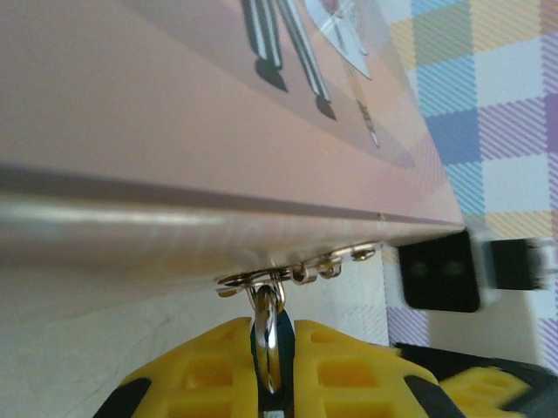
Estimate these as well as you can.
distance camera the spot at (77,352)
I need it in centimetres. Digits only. 14.4
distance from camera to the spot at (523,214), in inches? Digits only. 21.5
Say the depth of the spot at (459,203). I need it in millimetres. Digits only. 591
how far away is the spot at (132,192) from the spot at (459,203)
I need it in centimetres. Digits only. 64.7
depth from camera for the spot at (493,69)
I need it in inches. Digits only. 21.4
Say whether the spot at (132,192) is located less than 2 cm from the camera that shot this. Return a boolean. False
